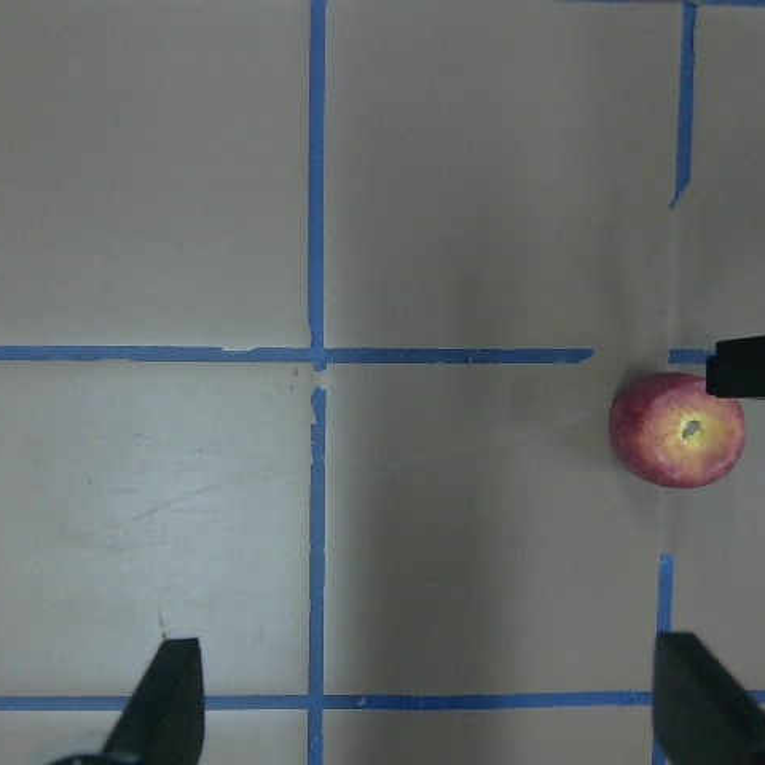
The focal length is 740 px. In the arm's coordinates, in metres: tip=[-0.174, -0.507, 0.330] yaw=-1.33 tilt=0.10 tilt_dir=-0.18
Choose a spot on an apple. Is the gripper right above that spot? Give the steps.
Apple: at (674, 434)
Going straight down, the gripper lands at: (368, 462)
Gap right in the picture ≈ 0.180 m
Gap up in the picture ≈ 0.020 m
Picture right, in the arm's axes = (cos(yaw), sin(yaw)) = (cos(-1.33), sin(-1.33)) = (0.238, -0.971)
Picture up, in the arm's axes = (-sin(yaw), cos(yaw)) = (0.971, 0.238)
Move = gap right · picture right + gap up · picture up = 0.180 · (0.238, -0.971) + 0.020 · (0.971, 0.238) = (0.062, -0.170) m
Target = tip + move = (-0.174, -0.507) + (0.062, -0.170) = (-0.112, -0.677) m
Length of the move = √(0.062² + (-0.170)²) = 0.181 m
Lined up (within 0.02 m)? 0.181 ≥ 0.02, so no
